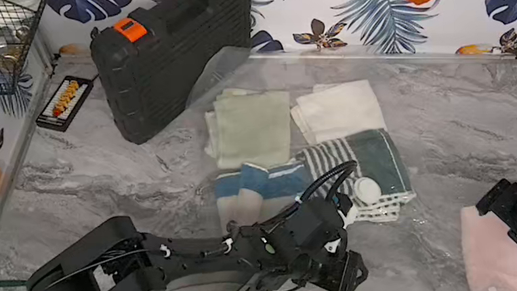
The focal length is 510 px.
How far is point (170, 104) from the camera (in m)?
1.052
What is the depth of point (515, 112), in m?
1.143
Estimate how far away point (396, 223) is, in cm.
96.1
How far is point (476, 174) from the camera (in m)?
1.032
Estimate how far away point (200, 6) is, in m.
0.987
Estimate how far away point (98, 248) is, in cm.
49.5
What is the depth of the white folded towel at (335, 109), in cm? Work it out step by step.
Actual span ≈ 19.2 cm
Edges: (292, 117), (378, 101)
Apparent span = √((378 − 292)² + (117 − 101)²) = 87 px
Distance = focal length × actual span ÷ apparent span = 510 × 19.2 ÷ 87 = 112.6 cm
